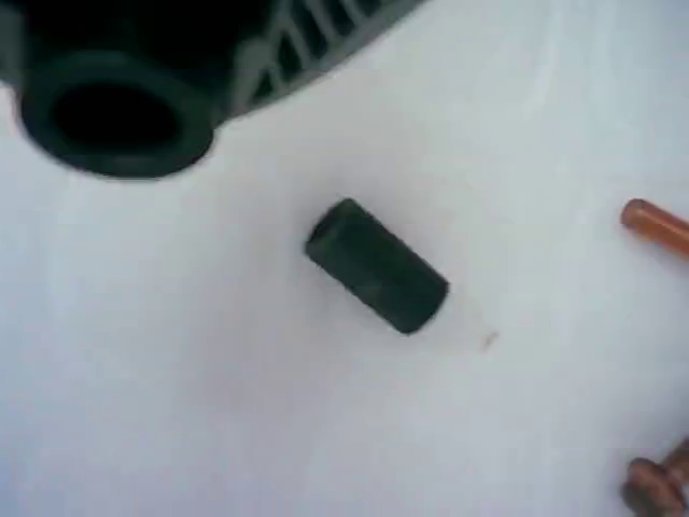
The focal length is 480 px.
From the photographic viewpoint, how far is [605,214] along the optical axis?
23.6 cm

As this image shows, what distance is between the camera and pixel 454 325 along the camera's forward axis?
246mm

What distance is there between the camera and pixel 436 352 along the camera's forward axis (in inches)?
9.75

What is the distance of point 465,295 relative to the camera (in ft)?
0.806

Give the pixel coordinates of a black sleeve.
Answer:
(113, 113)

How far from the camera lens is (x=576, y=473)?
0.773 feet

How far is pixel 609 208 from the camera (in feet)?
0.772
